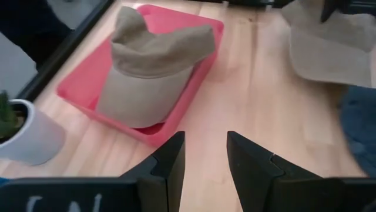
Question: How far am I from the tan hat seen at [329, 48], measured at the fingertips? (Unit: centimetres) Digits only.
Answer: 35.8

